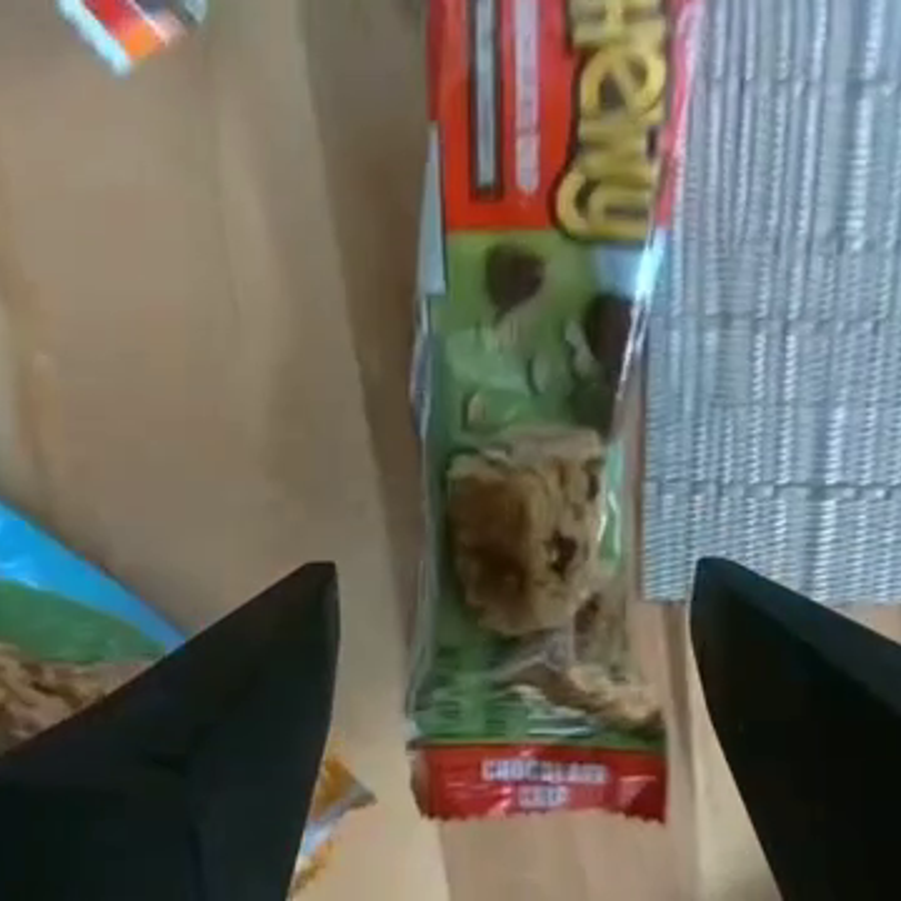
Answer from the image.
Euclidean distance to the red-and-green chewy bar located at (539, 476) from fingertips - 0.020 m
